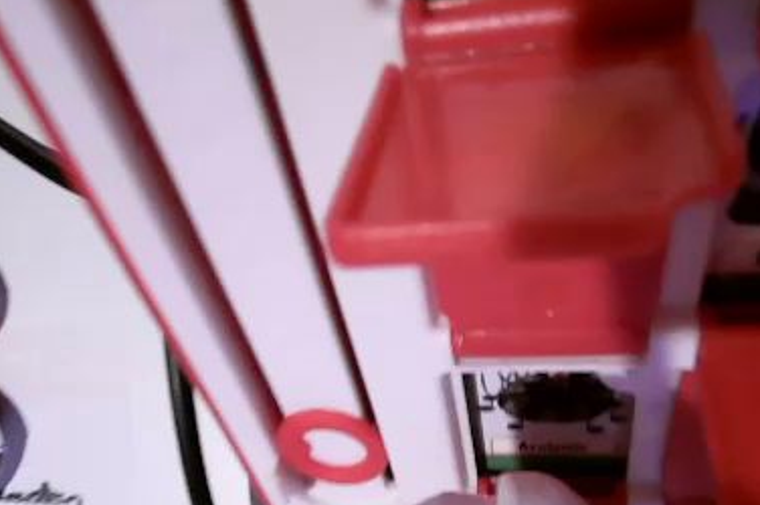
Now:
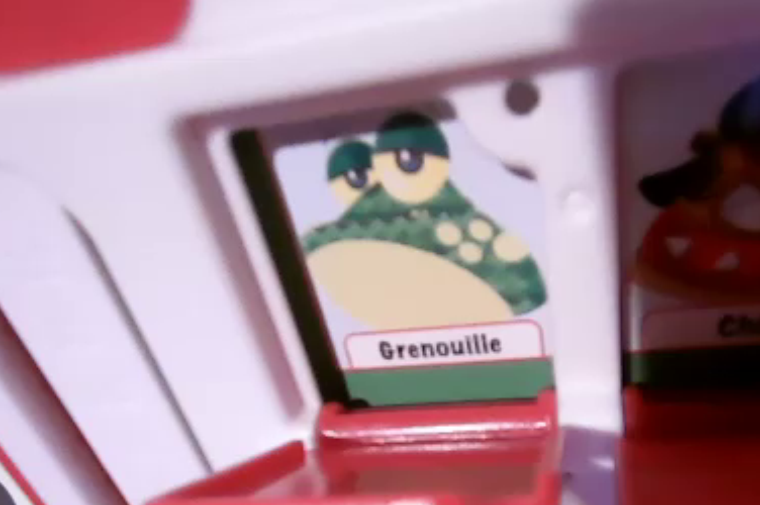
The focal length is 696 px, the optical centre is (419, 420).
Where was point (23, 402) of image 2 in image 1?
[45, 0]
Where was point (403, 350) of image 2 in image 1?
out of view
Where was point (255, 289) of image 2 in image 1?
out of view
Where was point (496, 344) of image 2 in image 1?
out of view
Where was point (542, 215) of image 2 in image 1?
out of view
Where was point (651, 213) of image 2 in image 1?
out of view
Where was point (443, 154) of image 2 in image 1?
out of view
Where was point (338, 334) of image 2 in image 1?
out of view
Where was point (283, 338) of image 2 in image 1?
out of view
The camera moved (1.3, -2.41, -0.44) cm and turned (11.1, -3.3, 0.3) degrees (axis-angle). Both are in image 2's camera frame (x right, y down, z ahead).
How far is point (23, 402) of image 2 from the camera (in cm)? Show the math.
In image 1: (45, 0)
Lens distortion: small
Without the rotation = (45, 0) rotated by (-11.1, 3.3, -0.3) degrees = (123, 176)
Parallax in y = 176 - 402 = -226 px
Pixels from centre = 176 - 420 = -244 px
Depth = (focal length × move down - pixels from centre × move ahead) / parallax = (696 × (-2.41) - (-244) × (-0.44)) / (-226) = (-1677.36 - 107.36) / (-226) = -1784.72 / (-226) = 7.9 cm
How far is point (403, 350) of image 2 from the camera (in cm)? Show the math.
In image 1: out of view, so can't triangulate
Depth ≈ 7.4 cm
